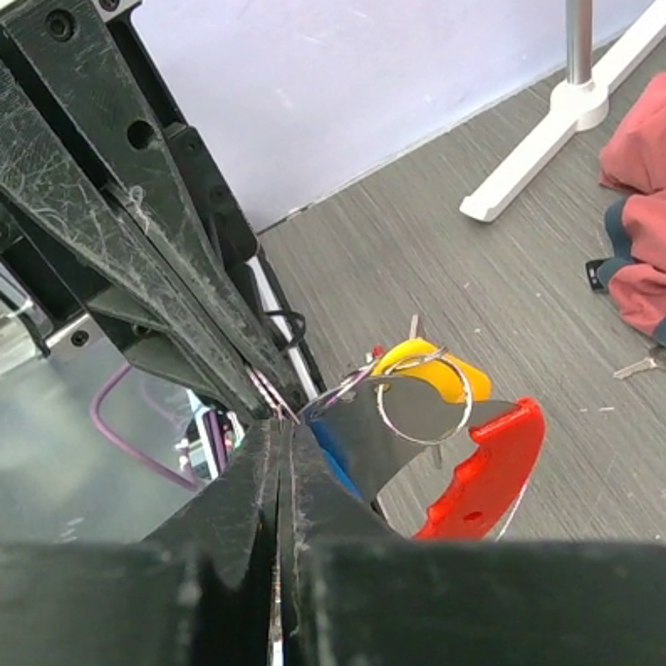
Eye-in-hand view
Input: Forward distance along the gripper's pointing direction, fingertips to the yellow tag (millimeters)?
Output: 19 millimeters
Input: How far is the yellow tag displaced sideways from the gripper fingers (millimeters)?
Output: right 39 millimeters
